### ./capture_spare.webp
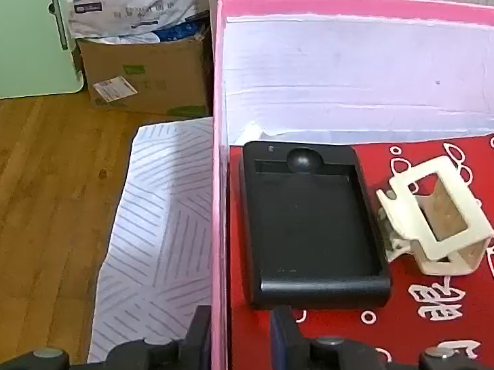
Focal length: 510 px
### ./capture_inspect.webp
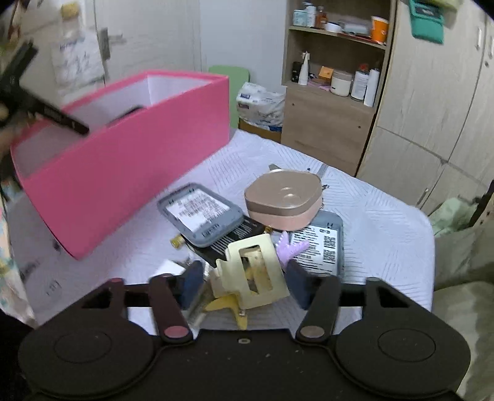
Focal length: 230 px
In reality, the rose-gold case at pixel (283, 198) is 3.1 inches wide.
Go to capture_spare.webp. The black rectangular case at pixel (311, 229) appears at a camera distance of 9.2 inches.
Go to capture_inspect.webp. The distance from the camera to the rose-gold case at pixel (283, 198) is 8.5 inches.
